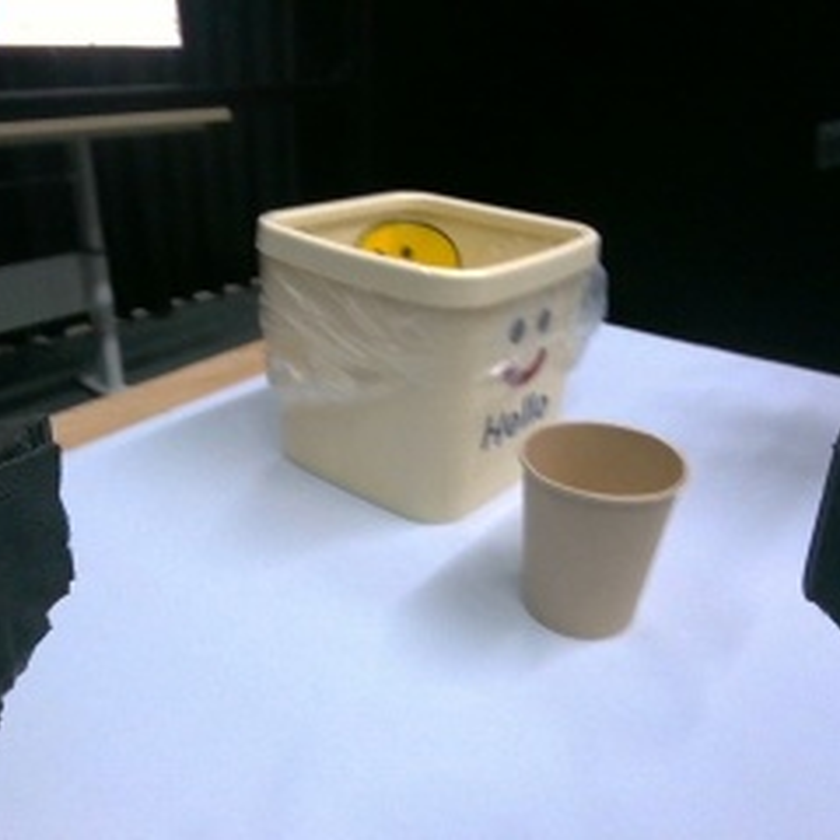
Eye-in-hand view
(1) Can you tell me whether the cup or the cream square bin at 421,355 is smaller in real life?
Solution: the cup
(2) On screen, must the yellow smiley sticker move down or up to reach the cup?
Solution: down
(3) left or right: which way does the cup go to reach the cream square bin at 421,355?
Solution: left
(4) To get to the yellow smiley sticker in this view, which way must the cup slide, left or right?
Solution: left
